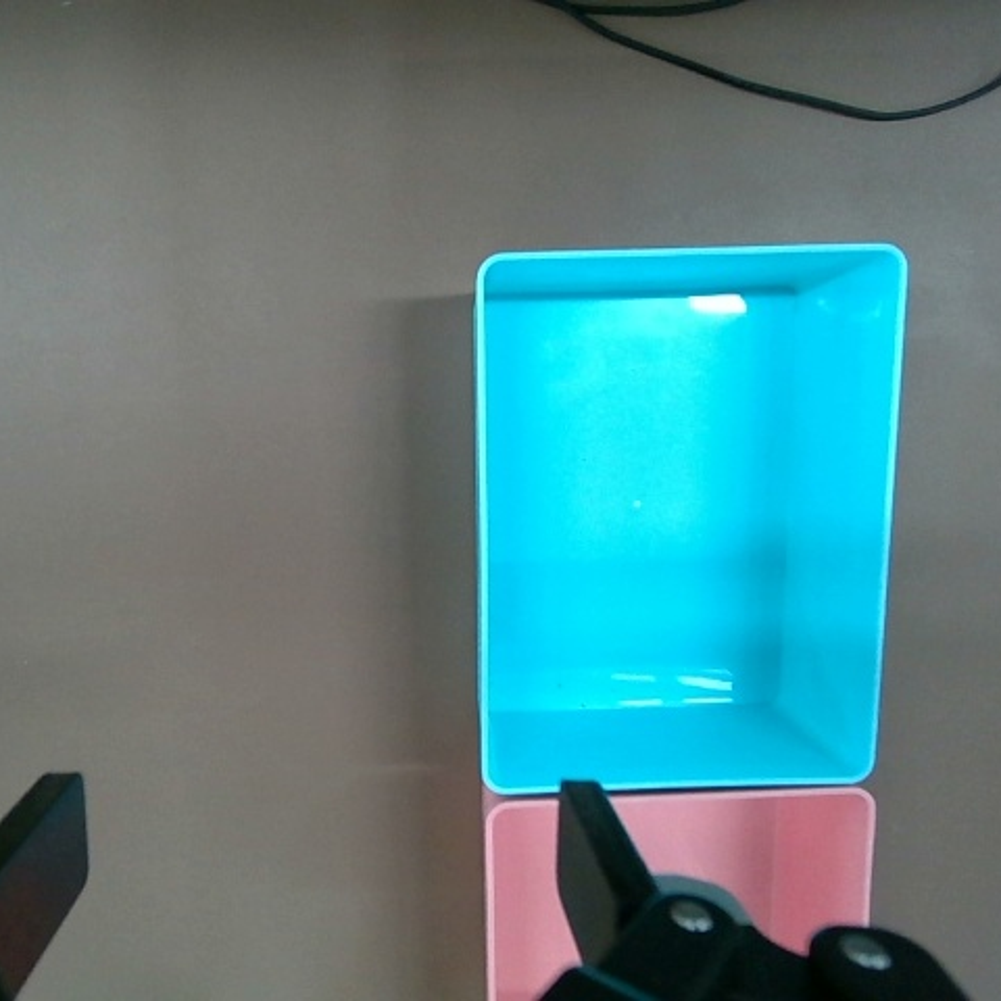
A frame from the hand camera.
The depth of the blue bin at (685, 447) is 55.7 centimetres.
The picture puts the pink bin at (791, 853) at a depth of 57.1 centimetres.
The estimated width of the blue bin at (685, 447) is 24.6 centimetres.
